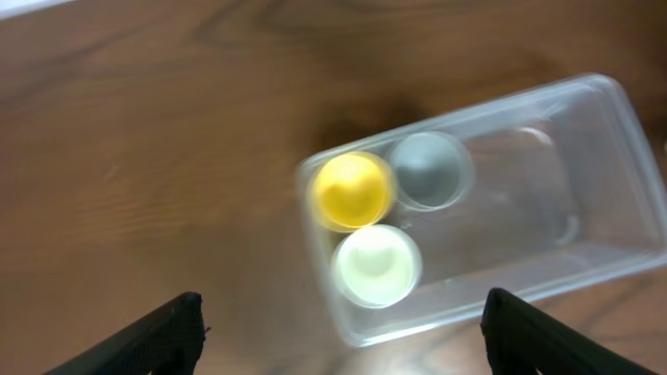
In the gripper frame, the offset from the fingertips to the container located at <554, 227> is 26.7cm to the right, 15.0cm down and 27.6cm forward.
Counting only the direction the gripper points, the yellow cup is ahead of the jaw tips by 24.9cm.
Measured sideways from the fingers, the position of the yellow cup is 1.8cm to the right.
